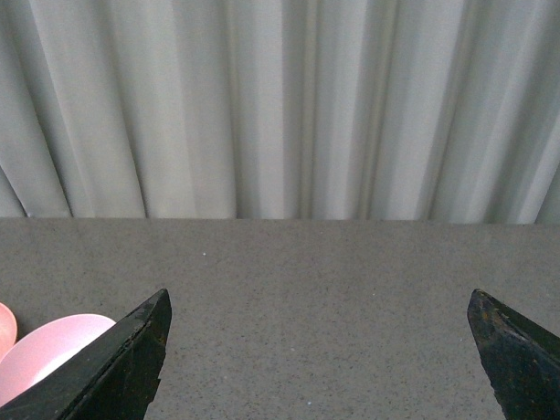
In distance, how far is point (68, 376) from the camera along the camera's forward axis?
0.218 feet

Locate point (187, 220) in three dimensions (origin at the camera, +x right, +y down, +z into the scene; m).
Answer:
(-0.176, 0.020, 0.695)

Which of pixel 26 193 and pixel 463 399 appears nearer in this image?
pixel 463 399

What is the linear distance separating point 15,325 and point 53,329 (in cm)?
6.6

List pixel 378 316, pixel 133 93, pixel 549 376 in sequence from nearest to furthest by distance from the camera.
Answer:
pixel 549 376 → pixel 378 316 → pixel 133 93

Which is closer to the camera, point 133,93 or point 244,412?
point 244,412

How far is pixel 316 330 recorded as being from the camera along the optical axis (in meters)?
0.46

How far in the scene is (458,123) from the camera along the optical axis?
660 millimetres

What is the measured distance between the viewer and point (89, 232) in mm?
660

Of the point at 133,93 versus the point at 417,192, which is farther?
the point at 417,192

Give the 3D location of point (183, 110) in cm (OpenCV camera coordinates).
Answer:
(-15.6, -16.0, 59.0)

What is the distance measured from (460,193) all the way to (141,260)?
60.2 cm

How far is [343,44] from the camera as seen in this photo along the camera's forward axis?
569 mm

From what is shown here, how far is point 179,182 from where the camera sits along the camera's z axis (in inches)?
26.16

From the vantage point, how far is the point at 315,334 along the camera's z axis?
0.46 metres

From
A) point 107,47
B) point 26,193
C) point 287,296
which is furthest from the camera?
point 26,193

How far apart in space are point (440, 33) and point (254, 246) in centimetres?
44.4

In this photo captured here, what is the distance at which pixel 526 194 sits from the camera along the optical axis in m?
0.68

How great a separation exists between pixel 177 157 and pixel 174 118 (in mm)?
70

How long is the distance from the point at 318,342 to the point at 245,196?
350 mm

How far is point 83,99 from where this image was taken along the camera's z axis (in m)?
0.57

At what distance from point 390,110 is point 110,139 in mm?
484

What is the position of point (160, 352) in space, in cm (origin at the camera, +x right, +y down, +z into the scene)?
(-3.0, 3.6, 9.1)
